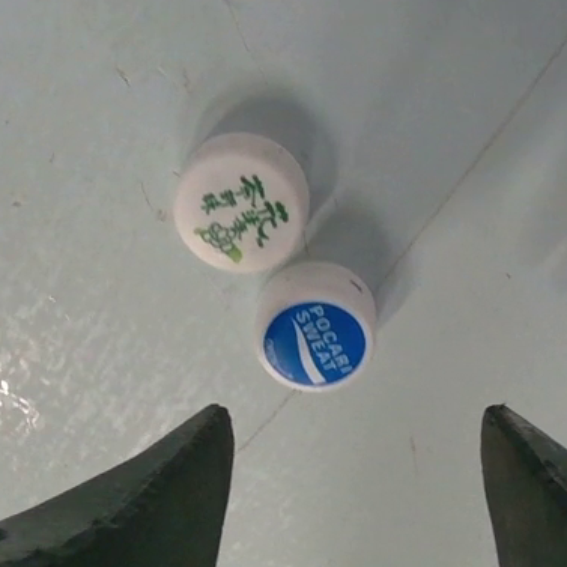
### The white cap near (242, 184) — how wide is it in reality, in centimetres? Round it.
approx. 3 centimetres

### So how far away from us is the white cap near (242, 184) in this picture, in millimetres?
approx. 138 millimetres

